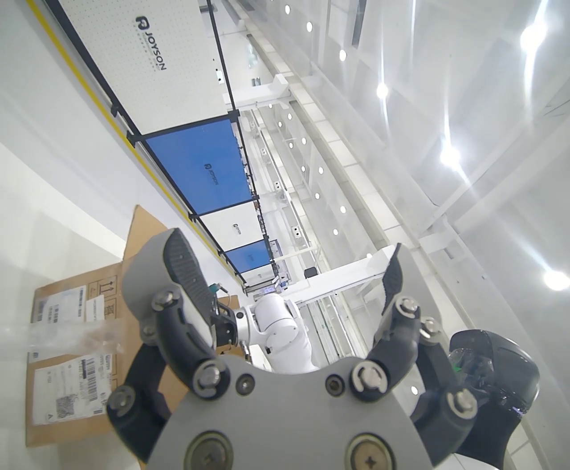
pixel (472, 366) z distance from camera ... 436 mm
pixel (250, 254) z distance from camera ... 4734 mm
pixel (153, 292) z distance from camera ... 82 mm
pixel (201, 139) z distance from camera ... 2375 mm
